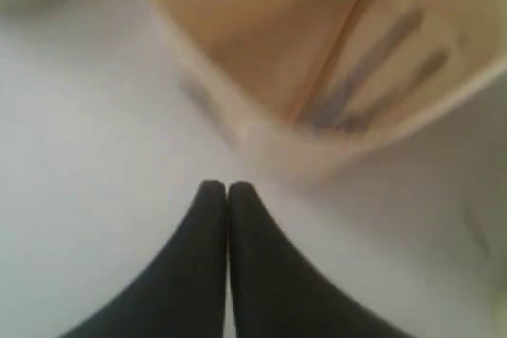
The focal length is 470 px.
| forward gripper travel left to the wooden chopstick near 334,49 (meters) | 0.291 |
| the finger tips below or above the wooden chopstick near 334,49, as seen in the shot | below |
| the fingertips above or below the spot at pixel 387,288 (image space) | above |
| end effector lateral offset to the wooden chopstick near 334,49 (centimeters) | right 9.6 |
